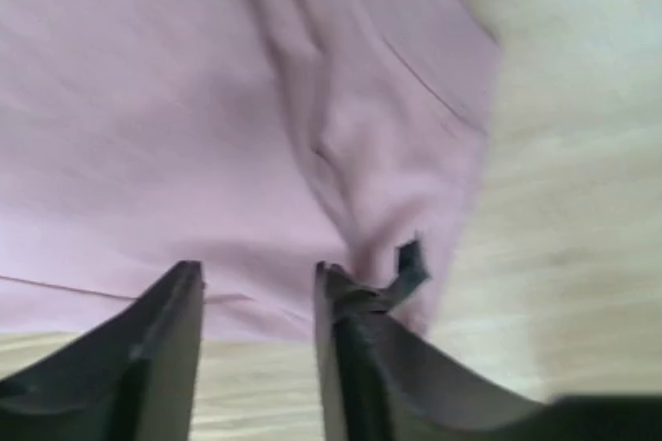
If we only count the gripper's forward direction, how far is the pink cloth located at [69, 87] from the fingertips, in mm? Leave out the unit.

82

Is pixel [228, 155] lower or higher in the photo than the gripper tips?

higher

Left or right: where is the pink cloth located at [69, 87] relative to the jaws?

left

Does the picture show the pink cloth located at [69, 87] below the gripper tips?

no

